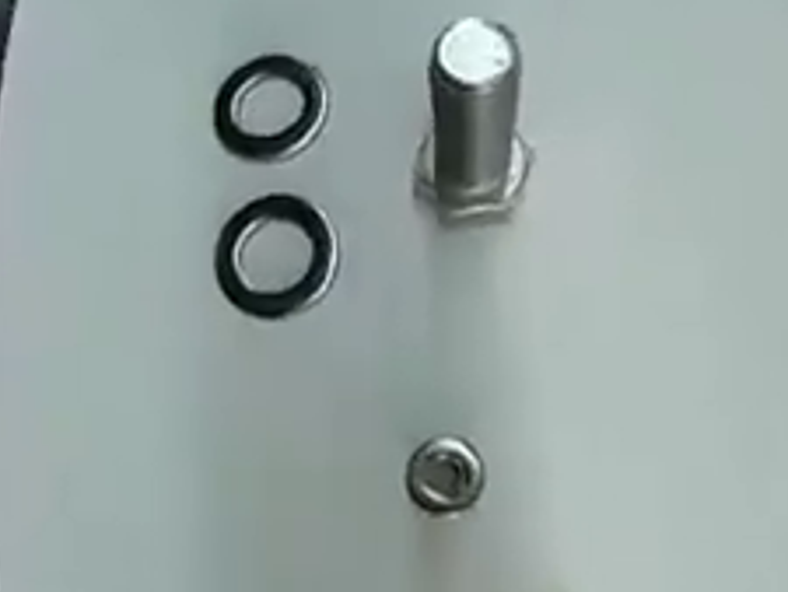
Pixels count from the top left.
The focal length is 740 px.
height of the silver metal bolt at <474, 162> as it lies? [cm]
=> 6.8 cm
